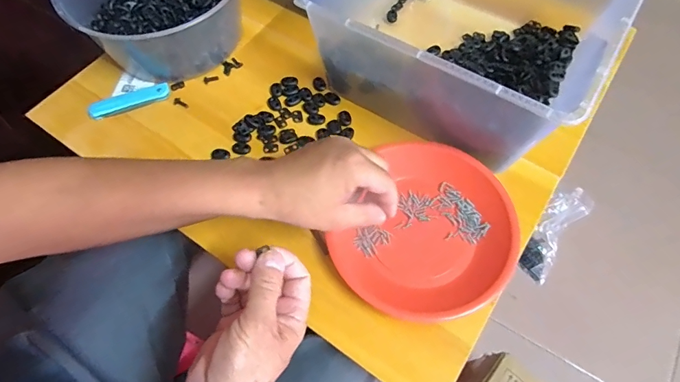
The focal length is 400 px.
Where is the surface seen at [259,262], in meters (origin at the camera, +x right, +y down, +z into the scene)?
(-0.063, 0.057, 0.317)

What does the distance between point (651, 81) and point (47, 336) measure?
1848 millimetres

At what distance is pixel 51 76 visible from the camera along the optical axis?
1.930 feet

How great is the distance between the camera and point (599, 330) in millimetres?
1135

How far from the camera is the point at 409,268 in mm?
419

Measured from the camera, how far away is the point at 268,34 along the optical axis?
583 mm

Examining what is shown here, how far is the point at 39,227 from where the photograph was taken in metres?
0.304

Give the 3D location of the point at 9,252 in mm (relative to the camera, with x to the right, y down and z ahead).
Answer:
(-254, 47, 308)

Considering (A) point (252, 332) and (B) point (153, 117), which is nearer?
(A) point (252, 332)

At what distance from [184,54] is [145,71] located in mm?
64

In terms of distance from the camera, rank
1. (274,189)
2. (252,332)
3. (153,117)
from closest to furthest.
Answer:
(252,332) → (274,189) → (153,117)

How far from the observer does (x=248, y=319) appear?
0.959 ft

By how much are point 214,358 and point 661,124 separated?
1.726 metres

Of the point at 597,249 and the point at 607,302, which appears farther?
the point at 597,249

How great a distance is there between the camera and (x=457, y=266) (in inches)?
16.40

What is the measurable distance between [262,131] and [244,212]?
18.8 centimetres

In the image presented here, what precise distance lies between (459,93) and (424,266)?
7.18 inches

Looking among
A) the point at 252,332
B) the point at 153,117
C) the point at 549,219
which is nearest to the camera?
the point at 252,332

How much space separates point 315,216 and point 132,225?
15.1 centimetres

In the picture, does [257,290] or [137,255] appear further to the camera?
[137,255]

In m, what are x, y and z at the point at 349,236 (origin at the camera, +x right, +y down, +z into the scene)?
(0.010, 0.048, 0.426)

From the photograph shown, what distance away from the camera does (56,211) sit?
0.993 feet

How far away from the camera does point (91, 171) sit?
1.027ft
